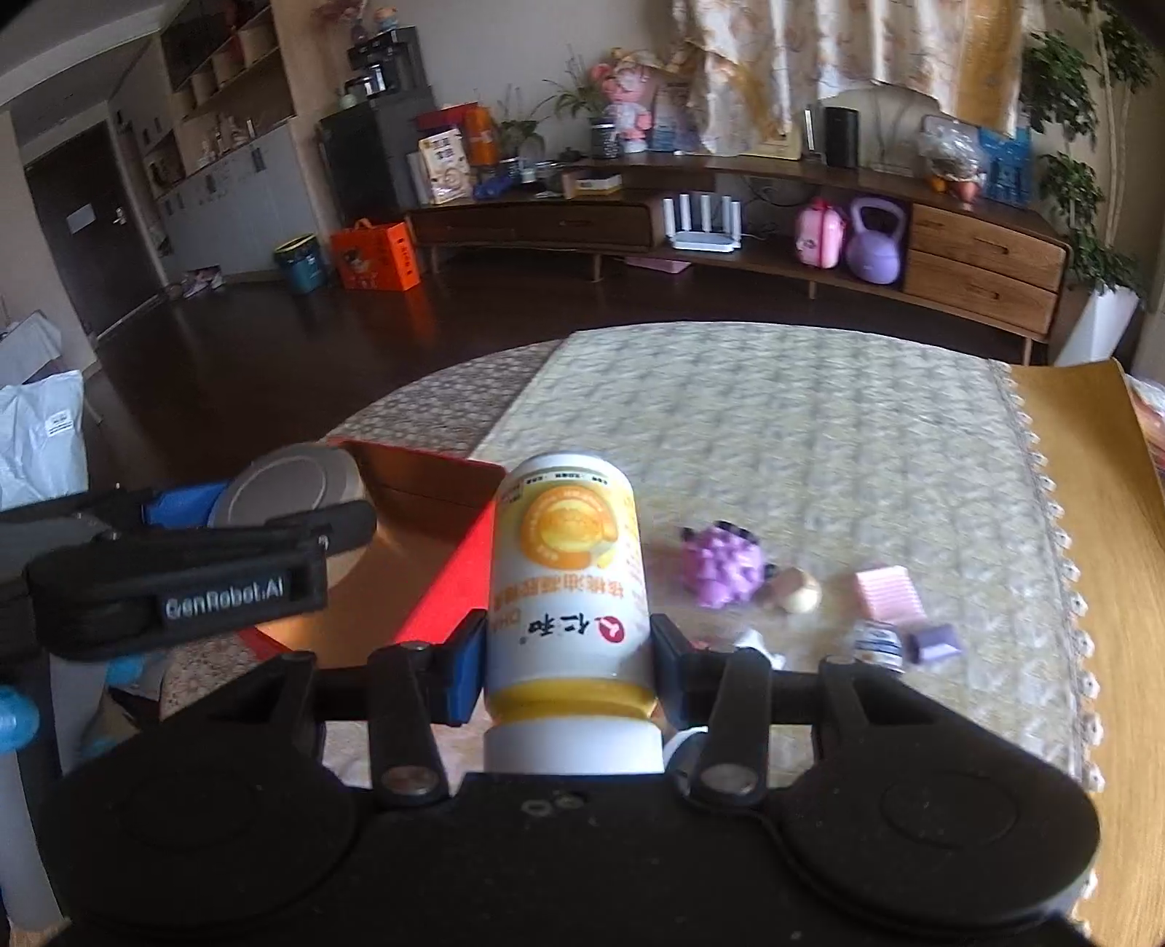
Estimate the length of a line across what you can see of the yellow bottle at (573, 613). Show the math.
True size ≈ 3.7 cm
Endpoints: (488, 613), (649, 613)
Size in pixels = 649 - 488 = 161 px
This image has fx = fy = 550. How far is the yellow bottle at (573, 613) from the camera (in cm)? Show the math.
Distance = focal length × true size / size in pixels = 550 × 3.7 / 161 = 12.6 cm
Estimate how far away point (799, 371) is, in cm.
51.6
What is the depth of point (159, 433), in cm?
178.0
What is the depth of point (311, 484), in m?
0.194
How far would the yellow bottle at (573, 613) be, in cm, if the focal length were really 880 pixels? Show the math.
Distance = focal length × true size / size in pixels = 880 × 3.7 / 161 = 20.2 cm
